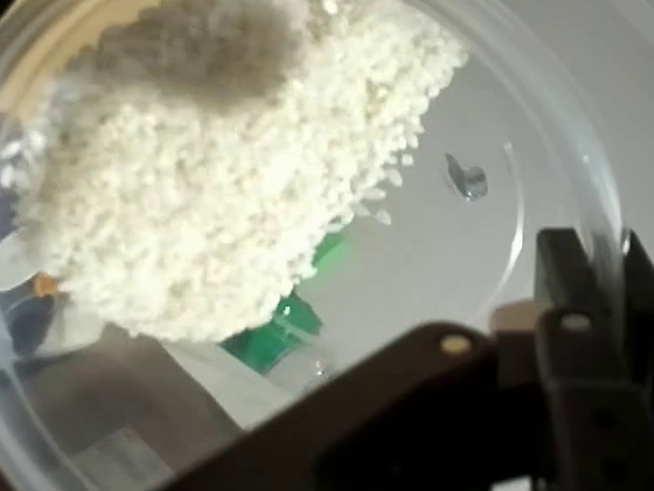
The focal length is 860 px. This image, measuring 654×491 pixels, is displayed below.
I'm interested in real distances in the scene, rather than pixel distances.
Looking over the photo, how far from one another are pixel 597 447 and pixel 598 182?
0.247 feet

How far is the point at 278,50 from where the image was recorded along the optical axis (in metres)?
0.184

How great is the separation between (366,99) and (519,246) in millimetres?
47

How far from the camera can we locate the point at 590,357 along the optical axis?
0.115 m

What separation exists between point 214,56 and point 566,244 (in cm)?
8.5

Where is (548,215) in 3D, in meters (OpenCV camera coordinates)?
(0.047, -0.006, 0.179)

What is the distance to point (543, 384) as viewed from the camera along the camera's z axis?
105 millimetres

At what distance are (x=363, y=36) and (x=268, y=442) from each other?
104 millimetres

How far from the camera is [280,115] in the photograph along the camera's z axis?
0.621ft

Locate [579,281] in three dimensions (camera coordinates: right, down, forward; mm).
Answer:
(42, 6, 140)

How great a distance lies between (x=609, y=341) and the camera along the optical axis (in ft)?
0.392

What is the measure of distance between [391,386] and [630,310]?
4.7cm

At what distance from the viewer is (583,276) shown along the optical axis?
142 millimetres

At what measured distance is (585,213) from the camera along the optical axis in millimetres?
156

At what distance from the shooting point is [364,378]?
11.4cm

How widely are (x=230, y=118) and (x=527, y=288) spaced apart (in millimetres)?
75

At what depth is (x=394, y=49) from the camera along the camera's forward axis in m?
0.181

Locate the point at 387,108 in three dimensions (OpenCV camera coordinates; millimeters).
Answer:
(13, -30, 187)
